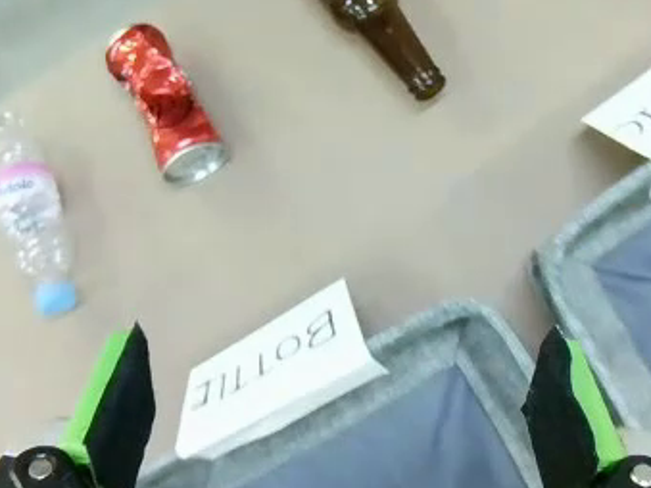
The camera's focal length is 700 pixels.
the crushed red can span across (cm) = 4.0
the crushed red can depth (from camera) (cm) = 49.3
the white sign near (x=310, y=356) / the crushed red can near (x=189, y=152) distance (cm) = 17.5
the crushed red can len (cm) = 13.1
